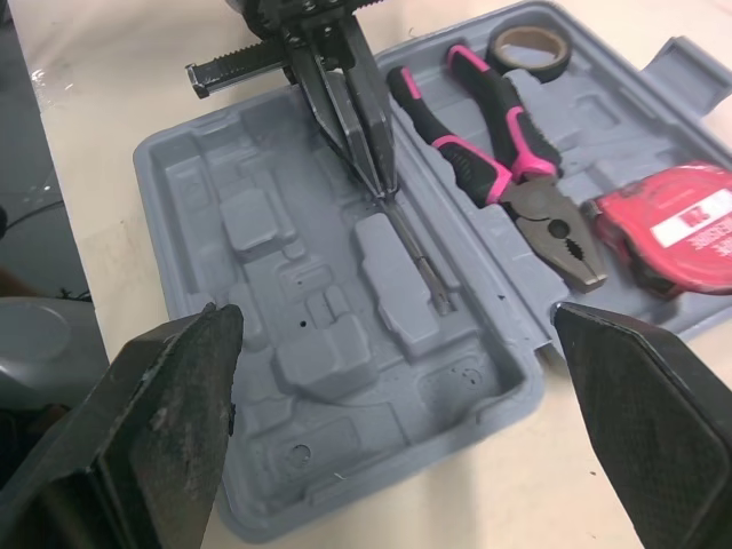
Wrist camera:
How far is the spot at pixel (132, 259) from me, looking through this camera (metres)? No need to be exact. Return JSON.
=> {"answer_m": 0.23}
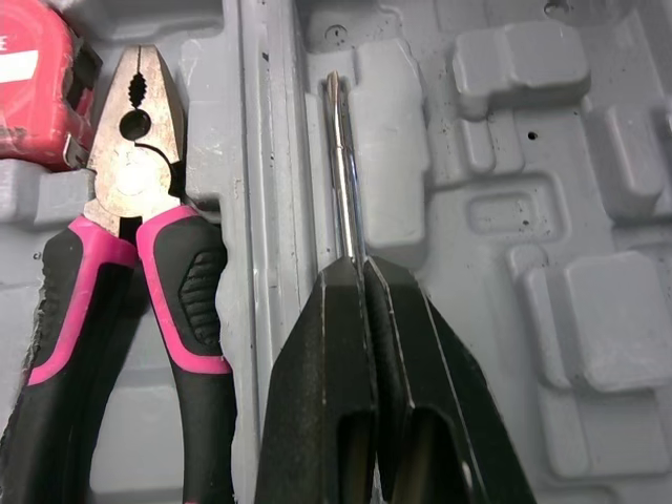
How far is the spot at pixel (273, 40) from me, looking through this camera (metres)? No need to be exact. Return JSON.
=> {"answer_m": 0.12}
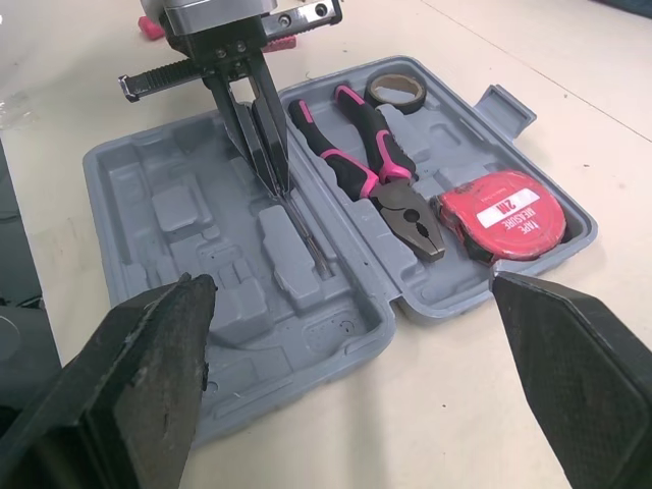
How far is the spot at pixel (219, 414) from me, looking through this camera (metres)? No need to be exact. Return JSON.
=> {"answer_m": 0.17}
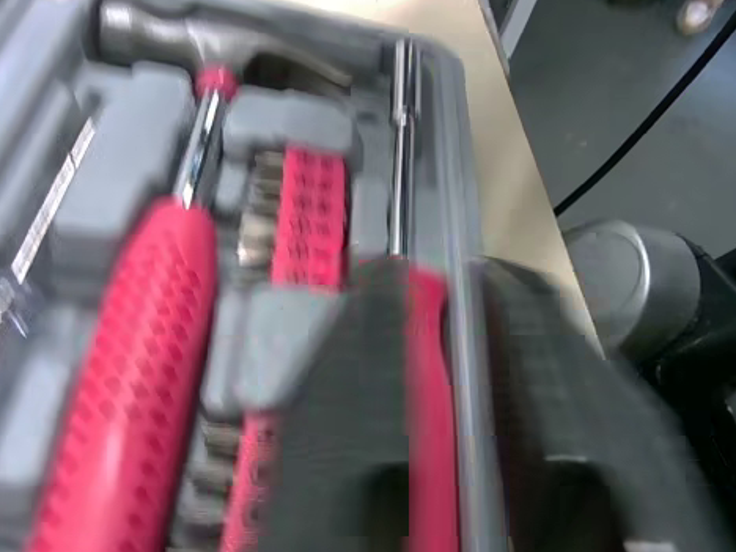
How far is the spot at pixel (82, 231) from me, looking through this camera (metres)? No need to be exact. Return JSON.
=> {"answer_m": 0.13}
